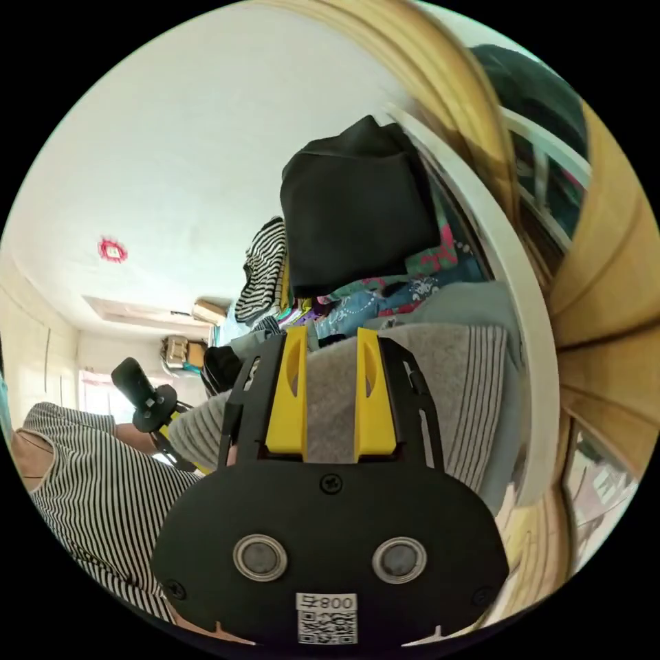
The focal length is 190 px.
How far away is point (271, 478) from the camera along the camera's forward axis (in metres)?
0.045

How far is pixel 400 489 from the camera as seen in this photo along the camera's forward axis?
4.2cm

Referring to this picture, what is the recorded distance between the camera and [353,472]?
47 millimetres

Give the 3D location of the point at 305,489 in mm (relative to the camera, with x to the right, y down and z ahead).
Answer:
(-6, 42, 43)

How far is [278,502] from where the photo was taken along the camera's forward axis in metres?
0.039

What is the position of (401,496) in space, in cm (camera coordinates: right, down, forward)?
(2.0, 4.5, 4.1)

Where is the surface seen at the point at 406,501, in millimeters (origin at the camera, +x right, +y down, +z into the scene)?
(22, 46, 39)

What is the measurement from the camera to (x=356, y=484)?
0.044m

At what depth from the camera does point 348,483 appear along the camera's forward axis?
1.75 inches

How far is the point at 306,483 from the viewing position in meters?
0.044

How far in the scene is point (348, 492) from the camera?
0.138ft

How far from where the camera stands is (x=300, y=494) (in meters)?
0.042
